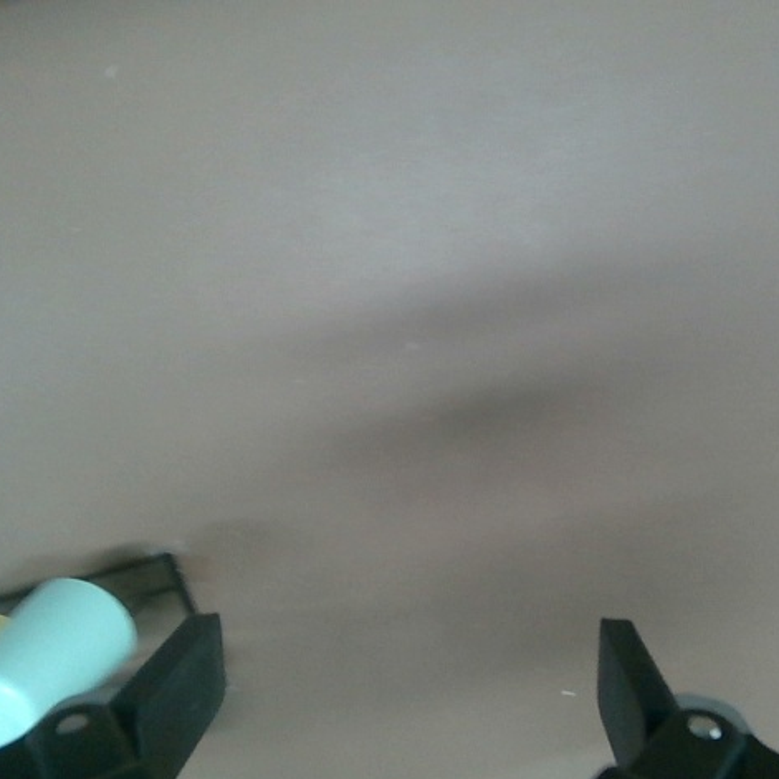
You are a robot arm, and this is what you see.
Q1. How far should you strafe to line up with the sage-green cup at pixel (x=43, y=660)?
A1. I'd say 238 mm to the left.

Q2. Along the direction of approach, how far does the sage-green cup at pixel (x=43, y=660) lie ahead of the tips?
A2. About 208 mm along the axis.

